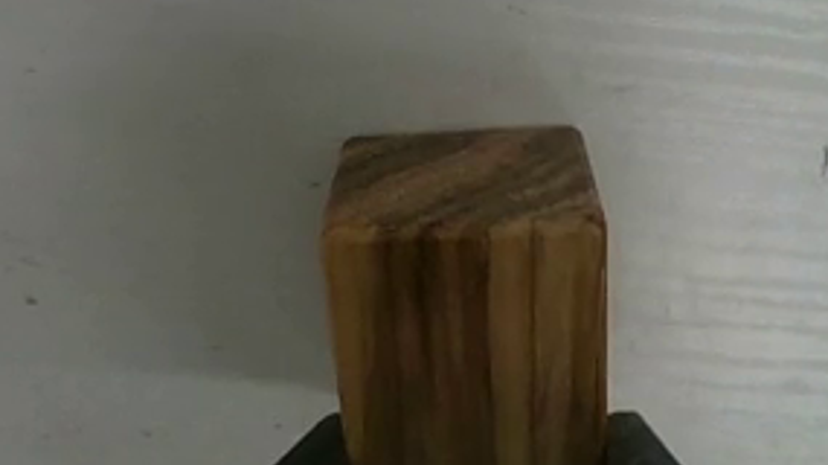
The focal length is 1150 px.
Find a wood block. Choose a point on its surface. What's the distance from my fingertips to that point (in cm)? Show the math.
Where the fingertips would meet: pixel (488, 439), depth ≈ 14.9 cm
Wood block: pixel (460, 236), depth ≈ 12.0 cm
Forward = object depth − fingertip depth = 12.0 − 14.9 = -2.9 cm
Right of the fingertips ≈ -0.2 cm
Down from the fingertips ≈ -2.5 cm
Distance = √(forward² + right² + down²) = √((-2.9)² + (-0.2)² + (-2.5)²) = 3.8 cm
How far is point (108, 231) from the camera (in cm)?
14.8
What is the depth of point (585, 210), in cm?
12.2
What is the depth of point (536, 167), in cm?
13.4
